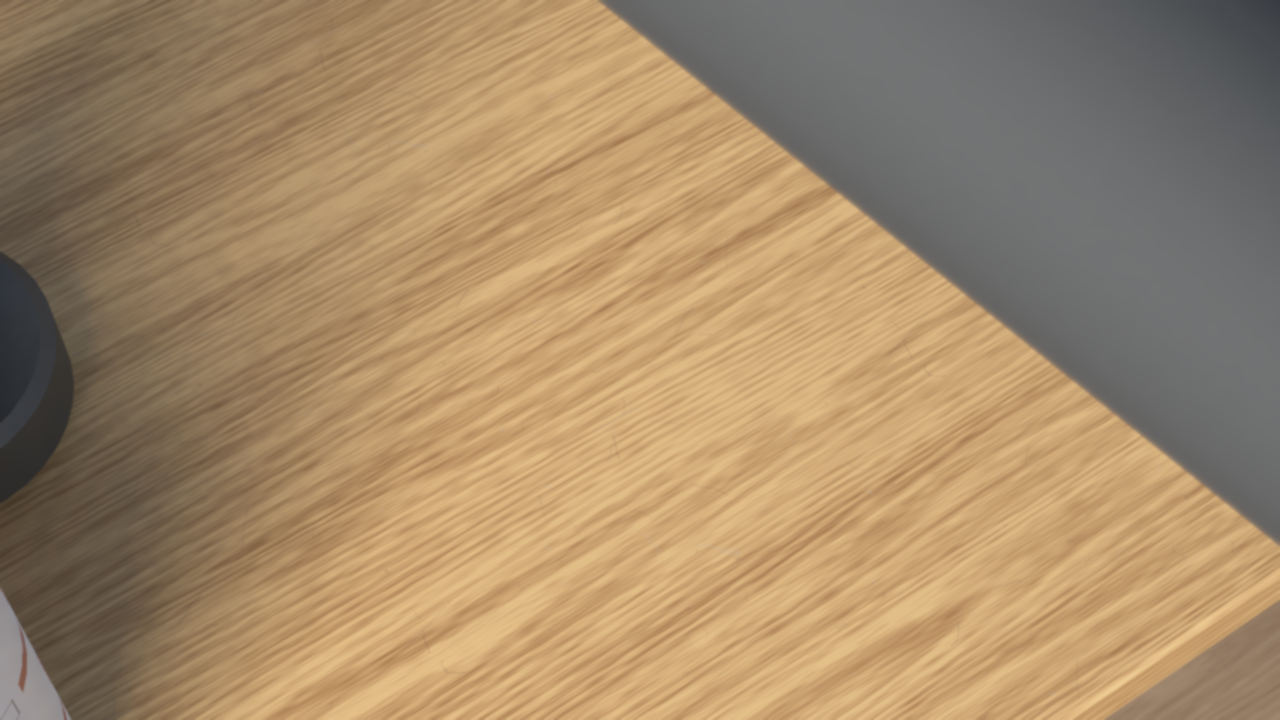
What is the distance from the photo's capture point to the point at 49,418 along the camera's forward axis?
0.728 meters

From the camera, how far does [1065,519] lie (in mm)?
735

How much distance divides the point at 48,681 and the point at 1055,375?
32.1 centimetres

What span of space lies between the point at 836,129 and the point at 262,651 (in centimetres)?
46.9

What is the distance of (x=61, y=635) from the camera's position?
71.4 cm

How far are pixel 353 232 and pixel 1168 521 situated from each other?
0.274 meters

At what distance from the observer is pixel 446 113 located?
2.651ft

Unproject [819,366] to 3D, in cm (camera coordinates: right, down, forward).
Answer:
(5.6, 0.2, 76.1)

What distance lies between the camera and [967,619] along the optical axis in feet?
2.358

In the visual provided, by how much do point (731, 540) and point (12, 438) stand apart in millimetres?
215

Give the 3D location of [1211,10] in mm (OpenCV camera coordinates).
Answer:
(63, -39, 268)

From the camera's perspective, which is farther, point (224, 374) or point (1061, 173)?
point (224, 374)

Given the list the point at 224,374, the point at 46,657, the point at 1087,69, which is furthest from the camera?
the point at 224,374

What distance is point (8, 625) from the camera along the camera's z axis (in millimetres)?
590

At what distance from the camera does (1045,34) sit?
0.264 m

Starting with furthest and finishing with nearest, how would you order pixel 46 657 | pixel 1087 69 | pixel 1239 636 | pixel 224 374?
pixel 1239 636 → pixel 224 374 → pixel 46 657 → pixel 1087 69

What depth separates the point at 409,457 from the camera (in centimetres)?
74.4

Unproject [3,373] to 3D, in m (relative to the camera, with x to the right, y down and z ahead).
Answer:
(-0.189, 0.004, 0.717)

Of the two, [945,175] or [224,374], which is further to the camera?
[224,374]

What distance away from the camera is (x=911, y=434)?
74.9cm

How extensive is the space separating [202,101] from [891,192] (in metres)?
0.564

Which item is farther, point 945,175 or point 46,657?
point 46,657

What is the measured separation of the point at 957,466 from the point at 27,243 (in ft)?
1.004
